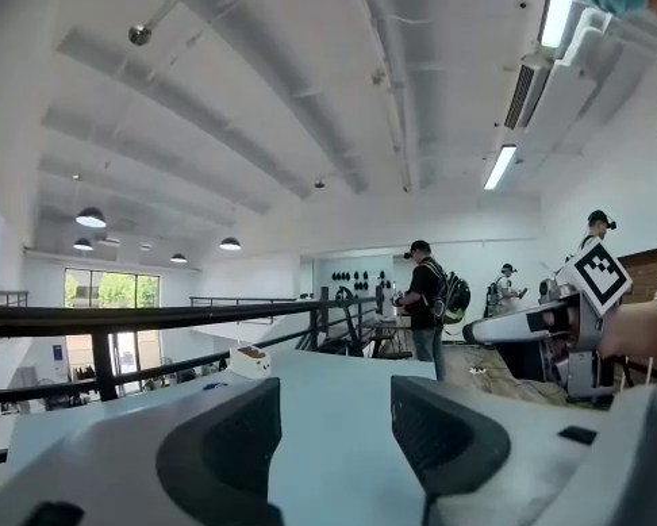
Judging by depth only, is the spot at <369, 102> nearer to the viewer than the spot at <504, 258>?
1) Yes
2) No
1)
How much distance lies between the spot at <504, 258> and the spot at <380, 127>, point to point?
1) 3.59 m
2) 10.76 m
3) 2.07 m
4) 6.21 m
1)
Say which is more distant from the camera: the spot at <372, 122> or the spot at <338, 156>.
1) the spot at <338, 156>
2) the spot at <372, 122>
1)
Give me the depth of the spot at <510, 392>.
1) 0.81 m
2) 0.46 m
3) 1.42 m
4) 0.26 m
3)
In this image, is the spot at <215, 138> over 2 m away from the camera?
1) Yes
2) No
1)
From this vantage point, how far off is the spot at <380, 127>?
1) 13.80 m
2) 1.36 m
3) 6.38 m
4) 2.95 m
4)
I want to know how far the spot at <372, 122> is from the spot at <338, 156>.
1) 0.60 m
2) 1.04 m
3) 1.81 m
2)
